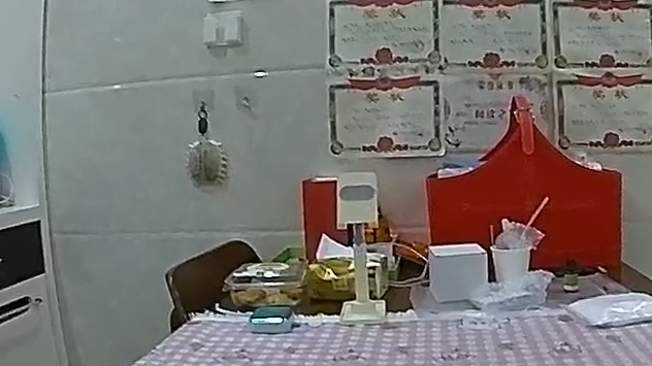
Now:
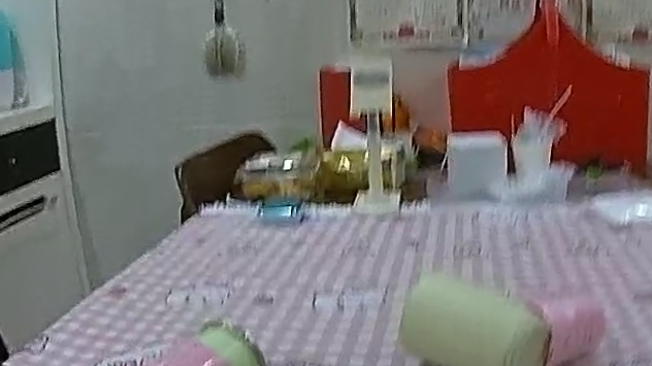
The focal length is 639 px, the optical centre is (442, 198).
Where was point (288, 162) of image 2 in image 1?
[273, 272]
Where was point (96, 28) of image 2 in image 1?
[82, 132]
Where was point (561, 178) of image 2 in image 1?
[540, 284]
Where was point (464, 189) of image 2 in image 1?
[447, 297]
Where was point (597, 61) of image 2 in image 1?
[571, 166]
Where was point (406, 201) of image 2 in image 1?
[392, 310]
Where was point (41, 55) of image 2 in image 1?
[27, 156]
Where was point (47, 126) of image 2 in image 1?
[33, 227]
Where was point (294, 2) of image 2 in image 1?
[276, 114]
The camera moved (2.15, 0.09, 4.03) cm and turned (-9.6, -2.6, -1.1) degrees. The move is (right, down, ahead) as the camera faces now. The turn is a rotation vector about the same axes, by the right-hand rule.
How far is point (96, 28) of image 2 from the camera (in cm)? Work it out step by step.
In image 1: (82, 132)
Lens distortion: too large to triangulate
Estimated depth ≈ 147.3 cm
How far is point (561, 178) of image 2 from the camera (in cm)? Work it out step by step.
In image 1: (540, 284)
Lens distortion: small
With the camera's turn undone = (540, 284) rotated by (9.6, 2.6, 1.1) degrees = (568, 179)
Shift in x = 568 − 561 = 7 px, too small to triangulate
Estimated depth ≈ 100.9 cm
